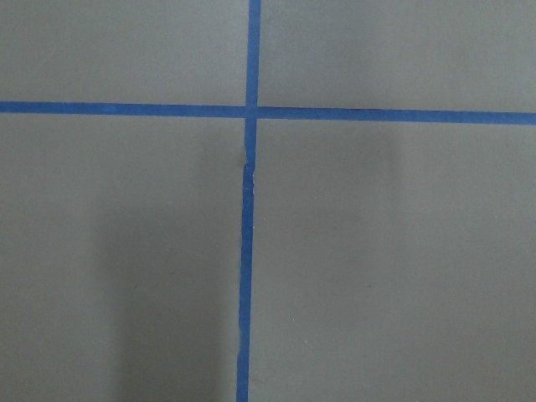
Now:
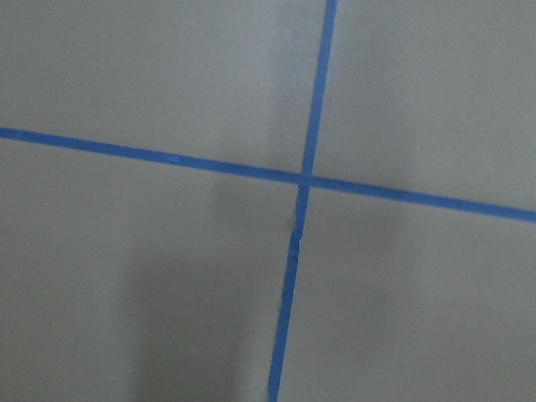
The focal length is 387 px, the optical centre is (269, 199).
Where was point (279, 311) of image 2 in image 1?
[240, 247]
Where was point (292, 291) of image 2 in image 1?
[251, 226]
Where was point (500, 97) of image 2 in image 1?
out of view
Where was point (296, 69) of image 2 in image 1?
out of view
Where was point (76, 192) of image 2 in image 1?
[17, 157]
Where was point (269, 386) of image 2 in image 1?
[240, 320]
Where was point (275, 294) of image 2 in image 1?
[234, 231]
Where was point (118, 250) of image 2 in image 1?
[70, 210]
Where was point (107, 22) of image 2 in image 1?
out of view
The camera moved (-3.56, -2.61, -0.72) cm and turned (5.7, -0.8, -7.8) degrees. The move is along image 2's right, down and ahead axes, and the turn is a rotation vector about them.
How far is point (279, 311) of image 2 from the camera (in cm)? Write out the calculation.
In image 1: (240, 247)
Lens distortion: small
Corrected for the turn = (240, 247) rotated by (-5.7, 0.8, 7.8) degrees = (236, 282)
Disparity in x = 236 - 279 = -43 px
Pixels from centre = 236 - 269 = -33 px
Depth = (focal length * move right - pixels from centre * move ahead) / disparity = (387 * (-3.56) - (-33) * (-0.72)) / (-43) = (-1377.72 - 23.76) / (-43) = -1401.48 / (-43) = 32.6 cm
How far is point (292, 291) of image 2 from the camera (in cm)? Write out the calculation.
In image 1: (251, 226)
Lens distortion: small
Corrected for the turn = (251, 226) rotated by (-5.7, 0.8, 7.8) degrees = (250, 263)
Disparity in x = 250 - 292 = -42 px
Pixels from centre = 250 - 269 = -19 px
Depth = (focal length * move right - pixels from centre * move ahead) / disparity = (387 * (-3.56) - (-19) * (-0.72)) / (-42) = (-1377.72 - 13.68) / (-42) = -1391.4 / (-42) = 33.1 cm
